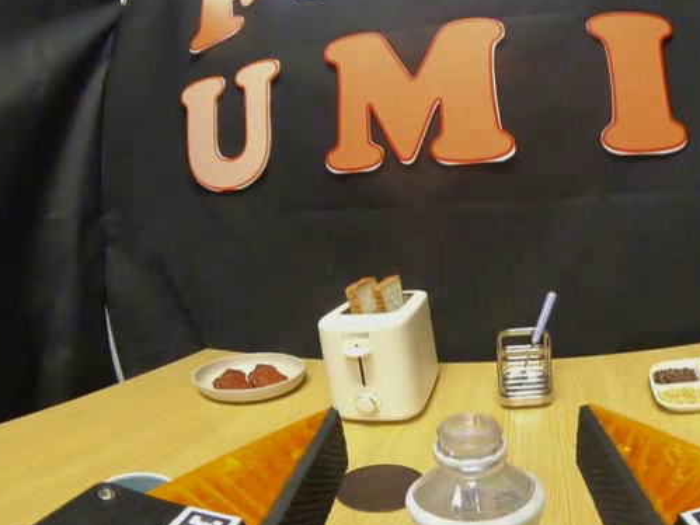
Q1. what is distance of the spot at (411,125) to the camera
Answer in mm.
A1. 703 millimetres.

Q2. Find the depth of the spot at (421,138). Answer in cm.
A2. 69.8 centimetres.

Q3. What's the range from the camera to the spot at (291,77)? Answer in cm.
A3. 80.4 centimetres.

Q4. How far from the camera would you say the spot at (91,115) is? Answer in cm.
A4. 102.4 centimetres.

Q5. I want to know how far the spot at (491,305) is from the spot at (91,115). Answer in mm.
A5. 1101 millimetres.

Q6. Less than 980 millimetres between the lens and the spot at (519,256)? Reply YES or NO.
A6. YES.

